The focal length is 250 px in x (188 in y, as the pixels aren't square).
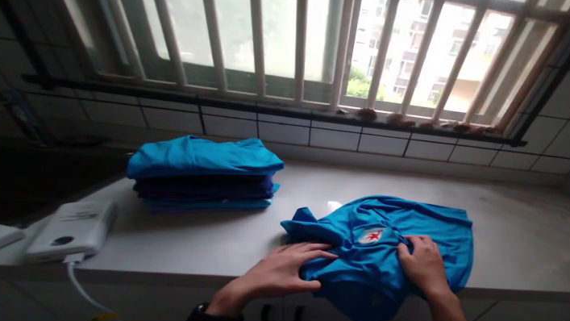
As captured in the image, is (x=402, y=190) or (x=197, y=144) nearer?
(x=197, y=144)

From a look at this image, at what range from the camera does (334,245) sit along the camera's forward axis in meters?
0.414

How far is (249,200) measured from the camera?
545 millimetres

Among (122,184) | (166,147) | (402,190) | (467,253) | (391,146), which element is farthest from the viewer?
(391,146)

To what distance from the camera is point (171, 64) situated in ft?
2.649

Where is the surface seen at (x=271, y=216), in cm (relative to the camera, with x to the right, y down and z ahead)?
(-2.8, 15.5, 54.0)

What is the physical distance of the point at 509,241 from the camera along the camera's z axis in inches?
16.10

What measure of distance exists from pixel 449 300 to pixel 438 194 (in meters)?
0.447

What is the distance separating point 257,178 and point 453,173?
654 millimetres

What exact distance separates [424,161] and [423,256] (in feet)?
1.751

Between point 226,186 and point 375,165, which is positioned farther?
point 375,165

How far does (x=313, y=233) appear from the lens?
1.391 feet

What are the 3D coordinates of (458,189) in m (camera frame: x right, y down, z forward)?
(0.515, 0.106, 0.655)

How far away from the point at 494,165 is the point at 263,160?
0.756m

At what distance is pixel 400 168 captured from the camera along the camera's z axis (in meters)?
0.801

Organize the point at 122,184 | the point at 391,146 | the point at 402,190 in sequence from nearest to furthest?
the point at 122,184
the point at 402,190
the point at 391,146

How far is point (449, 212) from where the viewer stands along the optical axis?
50.7 cm

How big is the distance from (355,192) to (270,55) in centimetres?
54.9

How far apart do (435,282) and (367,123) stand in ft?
1.905

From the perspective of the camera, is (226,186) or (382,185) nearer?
(226,186)

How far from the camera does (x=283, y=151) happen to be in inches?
33.97

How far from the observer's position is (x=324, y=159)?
0.853 m

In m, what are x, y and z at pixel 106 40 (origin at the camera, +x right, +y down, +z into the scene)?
(-0.387, -0.355, 0.808)
